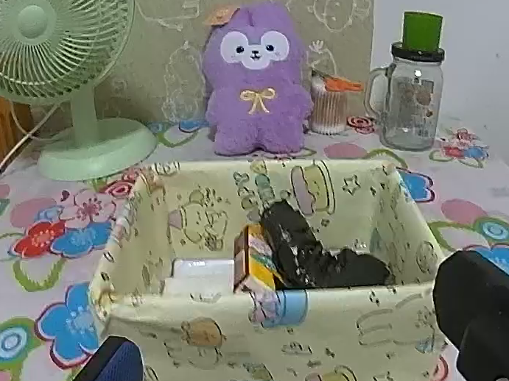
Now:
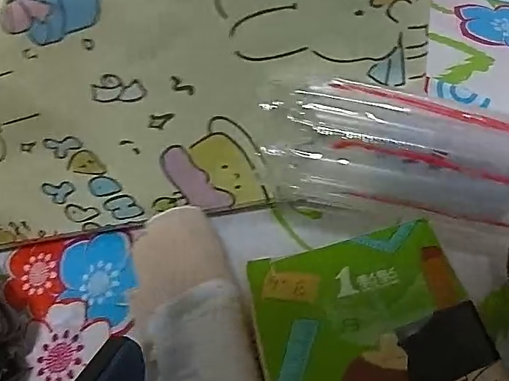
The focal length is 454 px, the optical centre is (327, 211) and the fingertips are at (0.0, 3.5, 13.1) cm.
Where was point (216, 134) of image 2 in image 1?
[338, 372]
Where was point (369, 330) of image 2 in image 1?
out of view
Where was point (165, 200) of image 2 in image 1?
out of view
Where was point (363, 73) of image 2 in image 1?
[413, 347]
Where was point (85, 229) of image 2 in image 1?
out of view
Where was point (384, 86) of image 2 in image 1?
[422, 352]
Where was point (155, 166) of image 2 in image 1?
out of view
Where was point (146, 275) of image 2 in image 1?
out of view
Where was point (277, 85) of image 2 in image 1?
[373, 354]
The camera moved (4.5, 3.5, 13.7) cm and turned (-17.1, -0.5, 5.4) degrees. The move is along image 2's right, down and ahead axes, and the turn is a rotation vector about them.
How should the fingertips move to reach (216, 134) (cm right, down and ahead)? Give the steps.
Same point in image 1: (338, 372)
Lens distortion: small
Corrected for the turn = (338, 372) rotated by (17.1, 0.5, -5.4) degrees = (349, 229)
Shift in x = 349 - 216 = 133 px
Pixels from centre = 349 - 327 = 22 px
Depth = (focal length * move right - pixels from centre * move ahead) / shift = (454 * 4.5 - 22 * 13.7) / 133 = (2043 - 301.4) / 133 = 1741.6 / 133 = 13.1 cm
Right of the camera = (x - centre x) * depth / focal length = (216 - 327) * 13.1 / 454 = -3.2 cm
Down from the camera = (y - centre y) * depth / focal length = (134 - 211) * 13.1 / 454 = -2.2 cm
Offset = (right, down, depth) - fingertips = (-3.2, -2.2, 13.1) - (0.0, 3.5, 13.1) = (-3.2, -5.7, 0.0) cm
Would closing now pinch that exact spot? no
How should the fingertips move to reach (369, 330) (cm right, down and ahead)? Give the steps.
Same point in image 1: out of view, so can't triangulate
Depth by eye ≈ 10.2 cm
Right of the camera = (x - centre x) * depth / focal length = (369 - 327) * 10.2 / 454 = 0.9 cm
Down from the camera = (y - centre y) * depth / focal length = (330 - 211) * 10.2 / 454 = 2.7 cm
Offset = (right, down, depth) - fingertips = (0.9, 2.7, 10.2) - (0.0, 3.5, 13.1) = (0.9, -0.8, -2.9) cm
Would closing now pinch that exact spot? maybe
